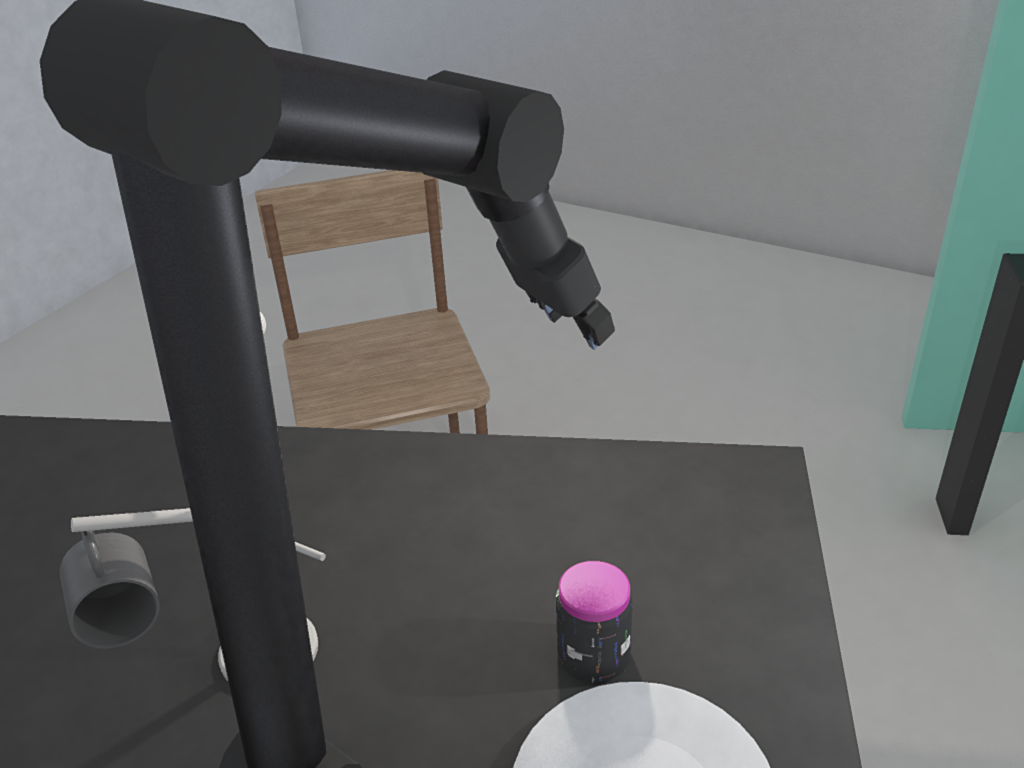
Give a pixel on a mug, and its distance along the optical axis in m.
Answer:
(113, 602), 1.043 m

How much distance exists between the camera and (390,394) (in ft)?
7.421

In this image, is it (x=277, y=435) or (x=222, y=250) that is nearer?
(x=222, y=250)

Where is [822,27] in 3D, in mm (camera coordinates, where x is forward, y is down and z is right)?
(3197, -1144, 996)

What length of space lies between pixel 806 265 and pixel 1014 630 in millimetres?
1661

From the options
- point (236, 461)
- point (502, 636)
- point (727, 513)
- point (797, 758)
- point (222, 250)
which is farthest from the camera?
point (727, 513)

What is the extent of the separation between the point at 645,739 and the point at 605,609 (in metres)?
0.142

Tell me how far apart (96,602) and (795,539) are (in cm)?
82.6

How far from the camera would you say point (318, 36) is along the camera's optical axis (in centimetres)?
422.5

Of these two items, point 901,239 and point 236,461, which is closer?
point 236,461

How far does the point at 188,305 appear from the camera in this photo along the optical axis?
0.611 m

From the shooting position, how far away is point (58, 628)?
120.2 cm

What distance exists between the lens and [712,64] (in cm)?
344.2

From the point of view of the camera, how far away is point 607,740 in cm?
103.9

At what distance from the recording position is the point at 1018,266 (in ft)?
6.869

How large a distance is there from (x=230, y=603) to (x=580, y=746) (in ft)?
1.484

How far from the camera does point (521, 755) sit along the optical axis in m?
1.010

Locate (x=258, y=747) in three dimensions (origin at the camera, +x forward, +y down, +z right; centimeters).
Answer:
(84.0, 30.6, -21.4)
